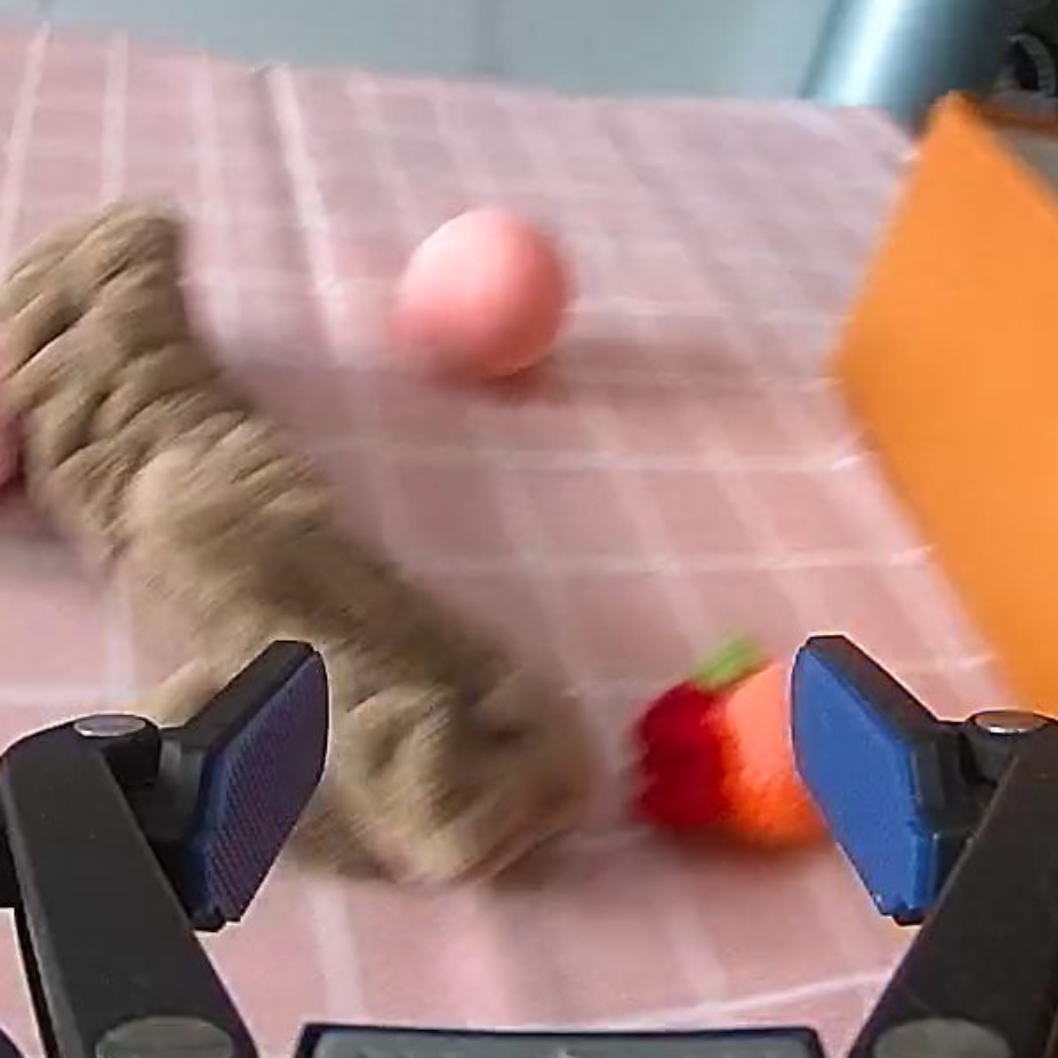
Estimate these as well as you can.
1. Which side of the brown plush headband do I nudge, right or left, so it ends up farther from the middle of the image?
Right
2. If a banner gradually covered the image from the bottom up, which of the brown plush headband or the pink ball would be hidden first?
The brown plush headband
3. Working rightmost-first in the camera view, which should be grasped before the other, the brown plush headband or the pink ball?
The pink ball
